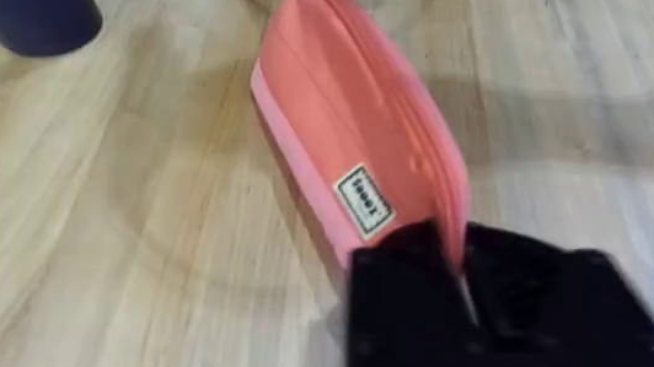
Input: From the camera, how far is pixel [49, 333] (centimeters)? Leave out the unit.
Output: 23.9
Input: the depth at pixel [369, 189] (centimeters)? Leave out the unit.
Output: 20.8
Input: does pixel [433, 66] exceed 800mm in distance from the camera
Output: nope
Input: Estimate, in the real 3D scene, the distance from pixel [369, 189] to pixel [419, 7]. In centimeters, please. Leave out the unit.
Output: 27.6
